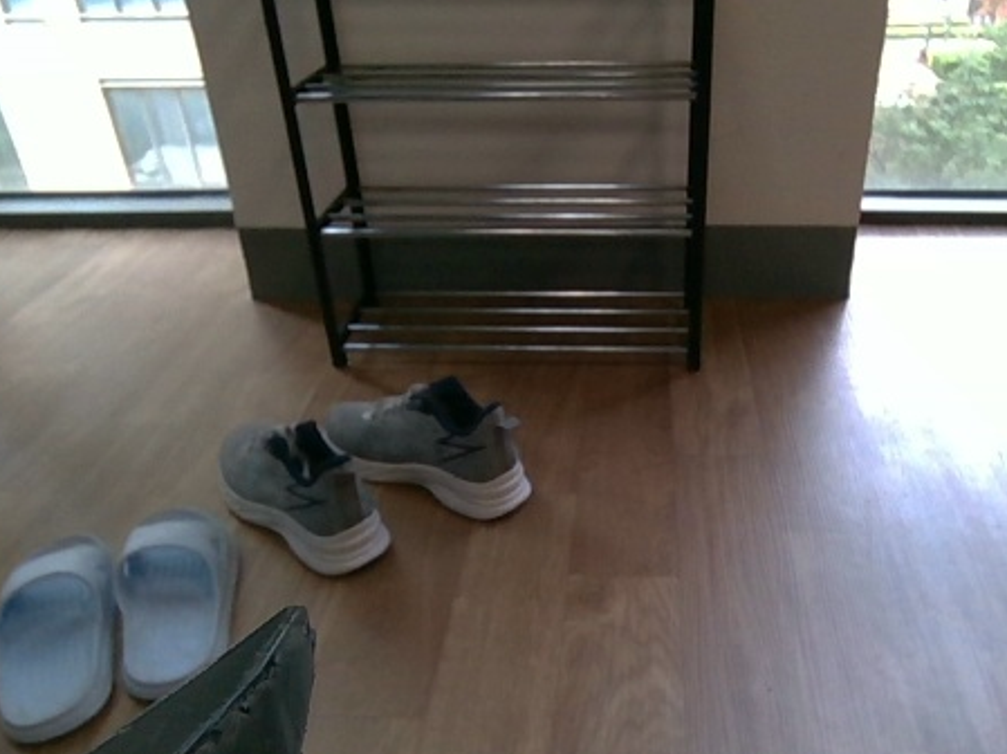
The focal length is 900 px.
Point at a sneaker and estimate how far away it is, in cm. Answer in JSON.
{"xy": [429, 438], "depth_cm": 94.5}
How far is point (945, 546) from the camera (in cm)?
91.8
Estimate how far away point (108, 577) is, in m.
0.848
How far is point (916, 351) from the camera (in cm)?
130.1
